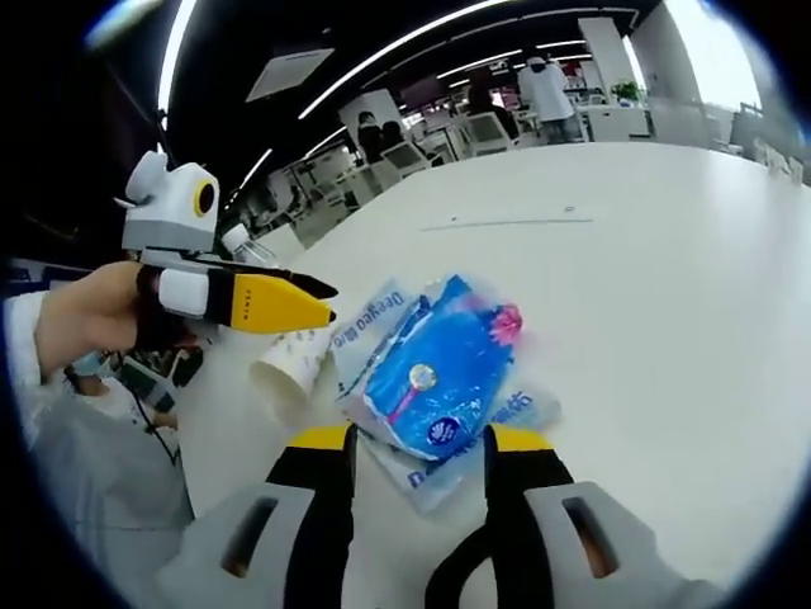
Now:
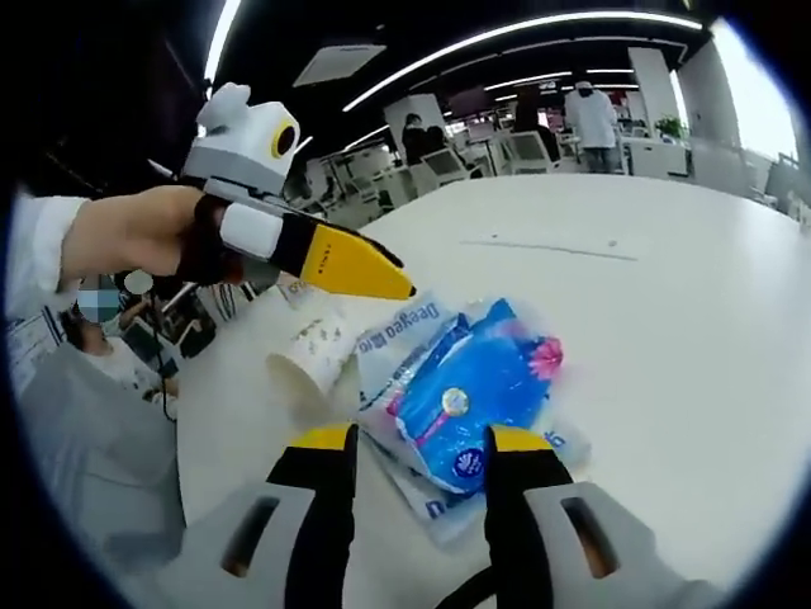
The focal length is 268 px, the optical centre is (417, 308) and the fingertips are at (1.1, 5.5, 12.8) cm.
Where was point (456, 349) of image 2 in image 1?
[418, 328]
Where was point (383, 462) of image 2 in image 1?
[366, 444]
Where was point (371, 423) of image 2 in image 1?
[350, 408]
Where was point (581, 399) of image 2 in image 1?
[545, 360]
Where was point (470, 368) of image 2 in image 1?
[434, 344]
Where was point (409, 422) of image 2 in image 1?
[378, 399]
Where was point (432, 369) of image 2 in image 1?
[396, 350]
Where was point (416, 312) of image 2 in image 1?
[382, 302]
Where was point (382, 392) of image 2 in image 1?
[357, 380]
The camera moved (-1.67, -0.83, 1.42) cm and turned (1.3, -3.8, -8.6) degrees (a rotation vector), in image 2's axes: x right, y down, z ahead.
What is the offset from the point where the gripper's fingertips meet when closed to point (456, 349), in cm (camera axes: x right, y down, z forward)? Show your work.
Match in image 1: (418, 328)
Lens distortion: small
Without the rotation = (418, 328) rotated by (-1.3, 3.8, 8.6) degrees = (432, 335)
Disparity in x = 432 - 456 = -24 px
Pixels from centre = 432 - 417 = 15 px
Depth = (focal length × move right - pixels from centre × move ahead) / disparity = (268 × (-1.67) - 15 × 1.42) / (-24) = (-447.56 - 21.3) / (-24) = -468.86 / (-24) = 19.5 cm
Right of the camera = (x - centre x) × depth / focal length = (456 - 417) × 19.5 / 268 = 2.8 cm
Down from the camera = (y - centre y) × depth / focal length = (349 - 308) × 19.5 / 268 = 3.0 cm
From the fingertips = (right, down, depth) - fingertips = (2.8, 3.0, 19.5) - (1.1, 5.5, 12.8) = (1.7, -2.5, 6.7) cm
Between the fingers? no
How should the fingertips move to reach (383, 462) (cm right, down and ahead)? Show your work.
Match in image 1: (366, 444)
Lens distortion: too large to triangulate
Depth by eye ≈ 15.6 cm
Right of the camera ≈ -2.3 cm
Down from the camera ≈ 10.2 cm
From the fingertips = (right, down, depth) - fingertips = (-2.3, 10.2, 15.6) - (1.1, 5.5, 12.8) = (-3.4, 4.7, 2.8) cm
Between the fingers? no
